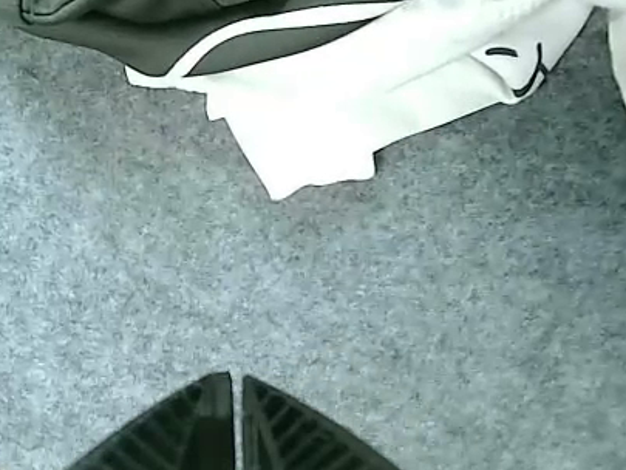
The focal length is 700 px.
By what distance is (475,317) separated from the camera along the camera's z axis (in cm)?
24.8

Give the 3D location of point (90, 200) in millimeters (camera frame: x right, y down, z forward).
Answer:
(-86, -14, 266)

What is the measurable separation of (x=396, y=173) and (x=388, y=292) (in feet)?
0.139

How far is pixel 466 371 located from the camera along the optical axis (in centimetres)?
25.1

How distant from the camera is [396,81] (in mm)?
217

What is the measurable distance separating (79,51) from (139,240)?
0.074 m

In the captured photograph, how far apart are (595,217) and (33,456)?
236 mm

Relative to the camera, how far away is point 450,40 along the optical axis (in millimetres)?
206

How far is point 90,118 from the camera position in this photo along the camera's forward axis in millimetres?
263

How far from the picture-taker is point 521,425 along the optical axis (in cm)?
25.0

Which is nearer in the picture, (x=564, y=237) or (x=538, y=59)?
(x=538, y=59)

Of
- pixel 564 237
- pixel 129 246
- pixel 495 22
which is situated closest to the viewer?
pixel 495 22

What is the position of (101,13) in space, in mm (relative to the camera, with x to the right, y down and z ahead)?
(-64, -67, 212)

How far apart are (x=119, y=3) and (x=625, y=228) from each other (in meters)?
0.175

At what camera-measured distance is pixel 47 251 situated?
0.890ft

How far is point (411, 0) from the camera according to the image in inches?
7.93

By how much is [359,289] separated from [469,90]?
7.7 centimetres

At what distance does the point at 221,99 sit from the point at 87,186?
0.077 metres

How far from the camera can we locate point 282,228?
0.839 feet

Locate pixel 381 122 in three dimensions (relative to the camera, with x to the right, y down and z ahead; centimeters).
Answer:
(2.2, -3.7, 23.4)

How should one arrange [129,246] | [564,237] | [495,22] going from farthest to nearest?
[129,246] > [564,237] > [495,22]

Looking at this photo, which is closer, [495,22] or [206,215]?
[495,22]
